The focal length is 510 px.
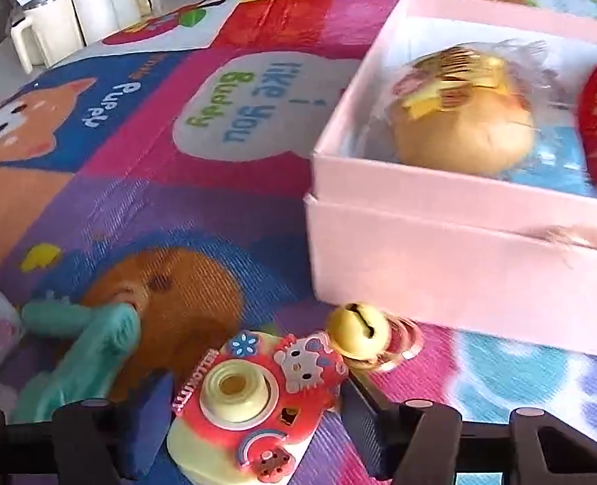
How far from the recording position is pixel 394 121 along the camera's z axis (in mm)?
175

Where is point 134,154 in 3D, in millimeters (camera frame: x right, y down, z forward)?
(-99, -55, 296)

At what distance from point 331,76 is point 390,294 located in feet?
0.681

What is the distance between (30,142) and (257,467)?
0.309 meters

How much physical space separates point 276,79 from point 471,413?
0.263m

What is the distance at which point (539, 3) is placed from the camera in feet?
1.230

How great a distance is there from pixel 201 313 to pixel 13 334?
0.269 feet

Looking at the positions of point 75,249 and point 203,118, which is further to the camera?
point 203,118

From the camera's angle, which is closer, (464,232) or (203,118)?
(464,232)

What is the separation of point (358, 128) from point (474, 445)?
13.1 centimetres

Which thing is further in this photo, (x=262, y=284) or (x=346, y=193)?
(x=262, y=284)

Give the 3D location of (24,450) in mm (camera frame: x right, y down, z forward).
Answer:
(-49, 37, 76)

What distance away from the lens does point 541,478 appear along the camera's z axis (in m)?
0.066

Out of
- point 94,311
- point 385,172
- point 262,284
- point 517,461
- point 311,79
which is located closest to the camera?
point 517,461

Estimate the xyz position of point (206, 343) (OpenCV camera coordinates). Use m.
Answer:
(-0.035, 0.038, 0.189)

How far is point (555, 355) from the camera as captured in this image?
16.9cm

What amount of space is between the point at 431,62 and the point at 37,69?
2.477 feet

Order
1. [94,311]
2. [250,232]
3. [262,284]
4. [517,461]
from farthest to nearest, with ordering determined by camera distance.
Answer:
[250,232] > [262,284] > [94,311] > [517,461]

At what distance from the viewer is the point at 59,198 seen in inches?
10.64

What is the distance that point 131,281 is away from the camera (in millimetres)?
217

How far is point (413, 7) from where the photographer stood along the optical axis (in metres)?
0.272

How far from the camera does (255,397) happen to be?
0.123 m

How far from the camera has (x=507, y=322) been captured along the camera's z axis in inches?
6.66
